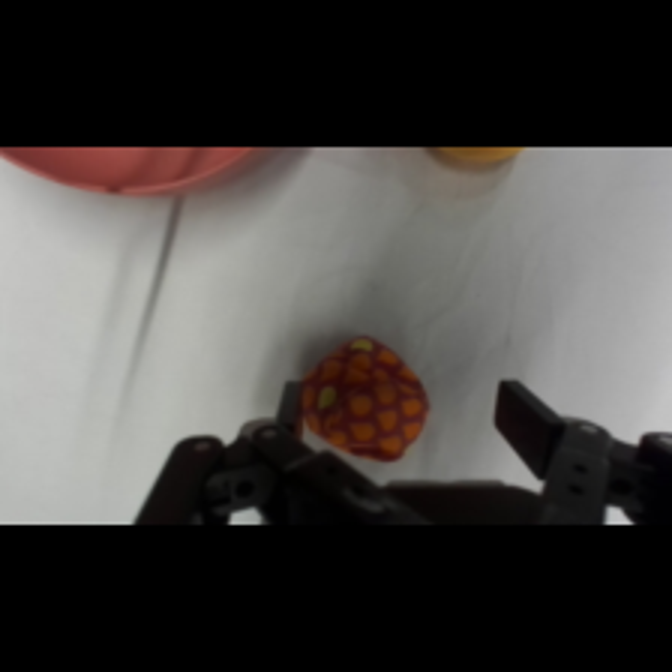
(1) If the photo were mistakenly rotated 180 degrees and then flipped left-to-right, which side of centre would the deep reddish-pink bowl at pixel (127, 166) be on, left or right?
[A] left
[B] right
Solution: A
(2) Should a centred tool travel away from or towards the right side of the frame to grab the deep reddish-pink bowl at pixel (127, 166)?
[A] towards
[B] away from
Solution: B
